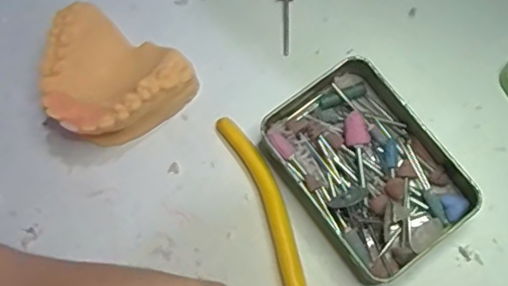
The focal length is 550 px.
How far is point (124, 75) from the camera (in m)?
0.26
